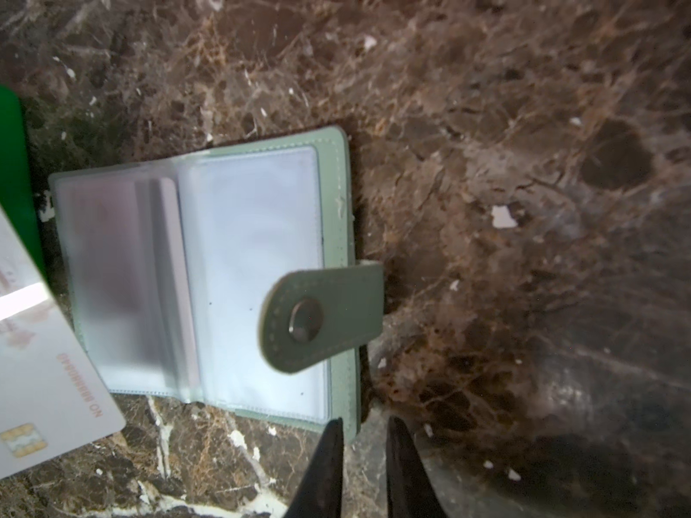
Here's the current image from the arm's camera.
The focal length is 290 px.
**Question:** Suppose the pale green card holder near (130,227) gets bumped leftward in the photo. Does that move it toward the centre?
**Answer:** no

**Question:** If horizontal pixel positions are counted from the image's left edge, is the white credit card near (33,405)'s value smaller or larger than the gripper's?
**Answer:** smaller

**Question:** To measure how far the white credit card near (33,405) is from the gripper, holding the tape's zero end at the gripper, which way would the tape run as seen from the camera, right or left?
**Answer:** left

